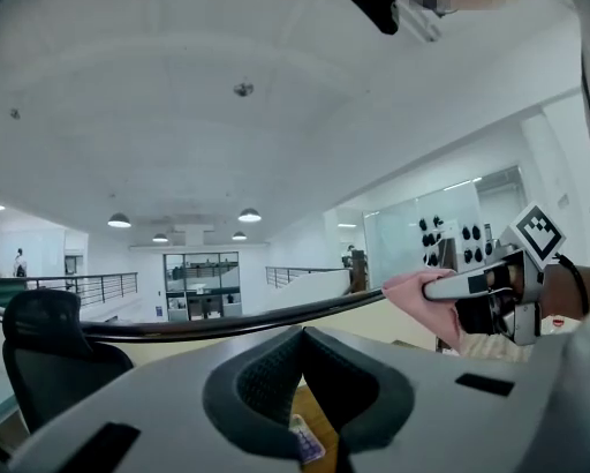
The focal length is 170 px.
Operator: I'd like the distance from the camera to the cloth at (418, 291). Measure in meters. A rough figure will do.
Robot: It's 0.2 meters away.
Operator: which one closer to camera, the spot at pixel (343, 92) or the spot at pixel (166, 268)?
Robot: Pretty sure it's the spot at pixel (343, 92).
Operator: How far does the spot at pixel (317, 147) lie from the point of view of this shot? Measure in meters. A rough figure will do.
Robot: Roughly 3.2 meters.
Operator: Depth to the spot at pixel (242, 122), please. Measure in meters. A rough figure will do.
Robot: 2.6 meters.
Operator: How far from the camera would you say the spot at pixel (314, 216) is? Measure in meters. A rough figure will do.
Robot: Close to 3.9 meters.
Operator: What's the 3D distance the cloth at (418, 291) to the spot at pixel (362, 252)? Measure in meters. A rough figure will do.
Robot: Close to 2.7 meters.
Operator: Compute the norm of the vector from the spot at pixel (164, 106) to the spot at pixel (317, 147). Measure in meters. A rough figure will do.
Robot: Around 2.7 meters.
